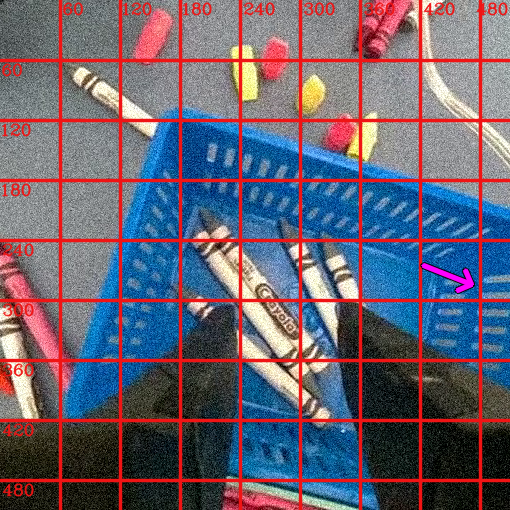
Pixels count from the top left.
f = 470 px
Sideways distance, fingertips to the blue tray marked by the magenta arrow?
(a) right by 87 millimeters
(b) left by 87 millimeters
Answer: (a)
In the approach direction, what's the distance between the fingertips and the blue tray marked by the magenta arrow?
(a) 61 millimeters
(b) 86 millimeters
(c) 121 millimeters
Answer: (b)
